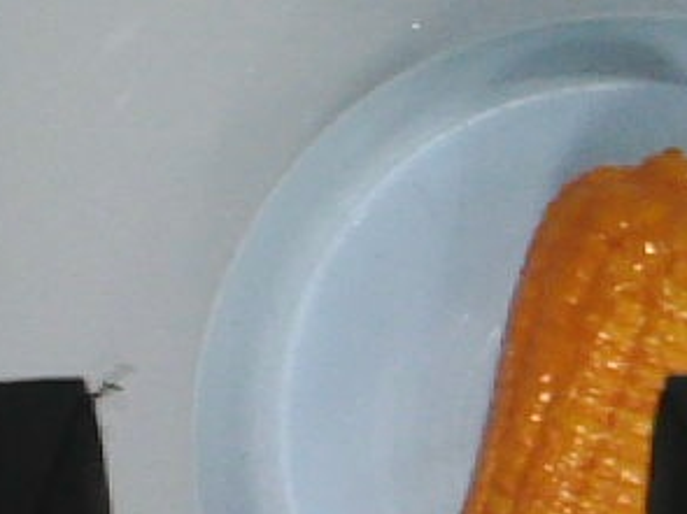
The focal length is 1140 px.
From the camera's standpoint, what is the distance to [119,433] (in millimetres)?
289

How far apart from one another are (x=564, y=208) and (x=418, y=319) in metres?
0.06

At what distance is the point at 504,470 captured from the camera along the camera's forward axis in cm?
21.9

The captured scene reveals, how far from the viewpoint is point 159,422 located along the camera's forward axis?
0.29 m

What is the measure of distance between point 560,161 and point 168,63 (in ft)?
0.32

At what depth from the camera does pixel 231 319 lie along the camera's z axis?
0.26 meters

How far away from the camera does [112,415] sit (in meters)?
0.29

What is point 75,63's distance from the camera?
0.28 metres

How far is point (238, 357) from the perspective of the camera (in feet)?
0.87

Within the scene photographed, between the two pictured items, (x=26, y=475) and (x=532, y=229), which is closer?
(x=26, y=475)

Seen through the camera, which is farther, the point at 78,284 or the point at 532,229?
the point at 78,284

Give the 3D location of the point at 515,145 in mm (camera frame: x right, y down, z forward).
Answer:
(38, -24, 249)

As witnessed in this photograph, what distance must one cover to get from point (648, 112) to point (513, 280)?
0.152ft

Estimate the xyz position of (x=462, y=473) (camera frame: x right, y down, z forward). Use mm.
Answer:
(26, 48, 261)

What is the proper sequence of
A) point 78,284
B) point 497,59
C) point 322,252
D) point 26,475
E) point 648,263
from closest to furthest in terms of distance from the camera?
point 26,475
point 648,263
point 497,59
point 322,252
point 78,284

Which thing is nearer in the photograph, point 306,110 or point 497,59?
point 497,59

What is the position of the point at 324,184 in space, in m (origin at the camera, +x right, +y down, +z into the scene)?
(-0.004, -0.016, 0.254)

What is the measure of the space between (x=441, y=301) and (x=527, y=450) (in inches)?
2.04

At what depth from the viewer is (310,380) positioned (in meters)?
0.27

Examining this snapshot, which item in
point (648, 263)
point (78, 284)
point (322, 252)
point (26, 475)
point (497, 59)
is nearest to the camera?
point (26, 475)

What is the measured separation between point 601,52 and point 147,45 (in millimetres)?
111

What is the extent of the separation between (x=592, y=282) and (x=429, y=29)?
0.260 ft

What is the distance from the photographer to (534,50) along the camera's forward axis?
23.3 centimetres
